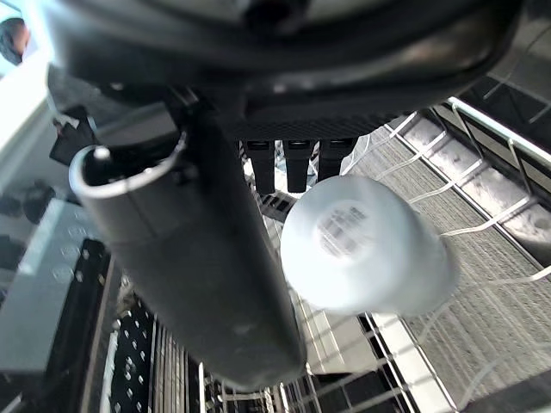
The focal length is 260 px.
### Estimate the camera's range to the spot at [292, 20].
Roughly 4.0 cm.

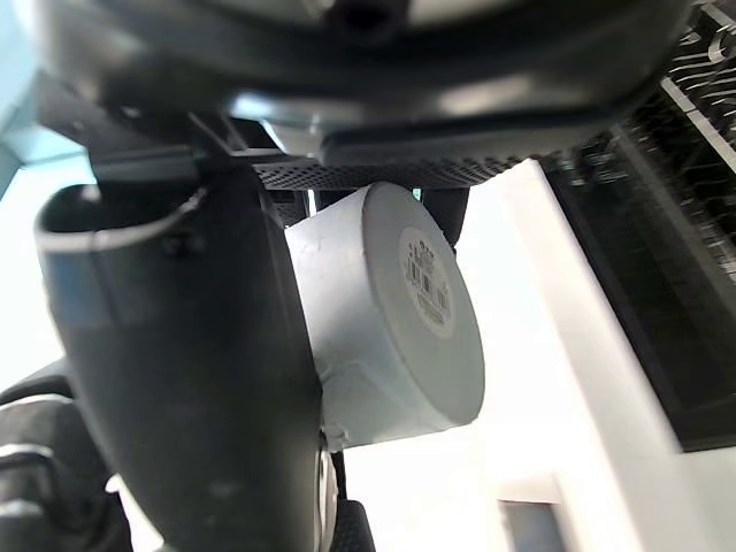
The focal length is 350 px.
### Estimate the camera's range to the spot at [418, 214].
Roughly 10.8 cm.

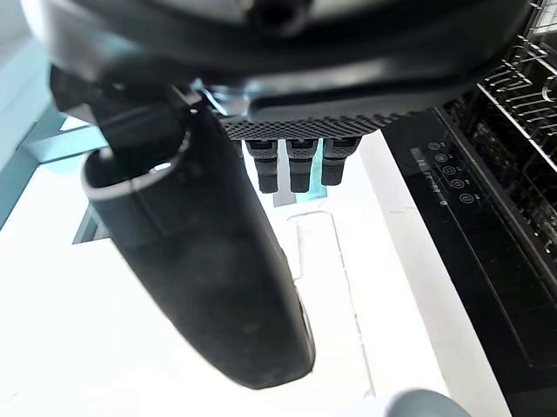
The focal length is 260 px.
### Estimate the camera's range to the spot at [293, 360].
Roughly 8.5 cm.

